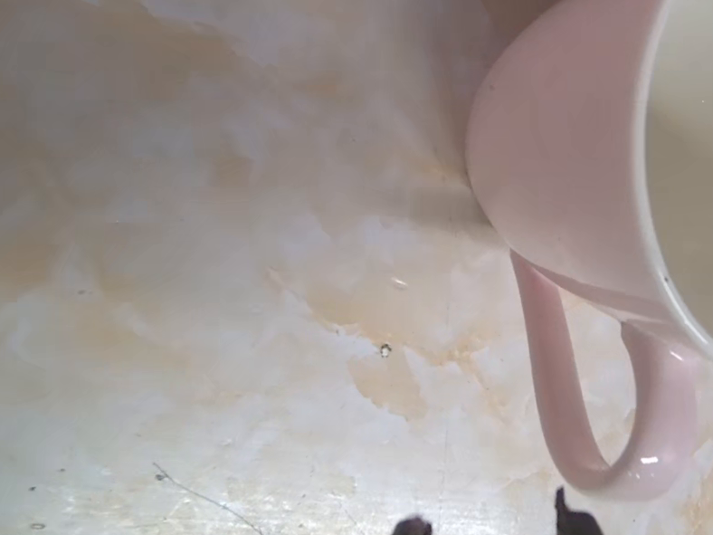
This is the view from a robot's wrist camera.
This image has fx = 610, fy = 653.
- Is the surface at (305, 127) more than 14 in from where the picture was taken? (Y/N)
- N.
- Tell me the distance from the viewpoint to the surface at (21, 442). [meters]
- 0.173 m.
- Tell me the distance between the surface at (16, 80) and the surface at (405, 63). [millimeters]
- 95 mm.
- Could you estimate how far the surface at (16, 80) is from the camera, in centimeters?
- 16.0 cm.
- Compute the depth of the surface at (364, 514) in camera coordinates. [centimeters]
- 19.5 cm.
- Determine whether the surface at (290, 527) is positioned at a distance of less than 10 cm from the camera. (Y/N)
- N.
